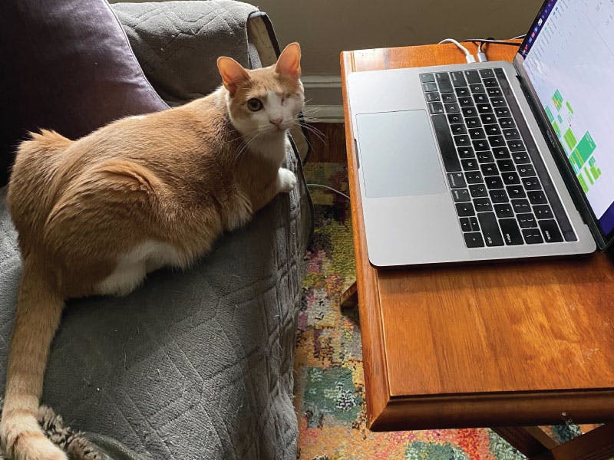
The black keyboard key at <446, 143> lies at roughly 83.3 centimeters from the camera.
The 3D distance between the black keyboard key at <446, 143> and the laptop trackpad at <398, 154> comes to 6.1 centimeters.
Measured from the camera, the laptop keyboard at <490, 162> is 80.9 centimeters away.
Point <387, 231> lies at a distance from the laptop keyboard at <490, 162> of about 16.5 centimeters.
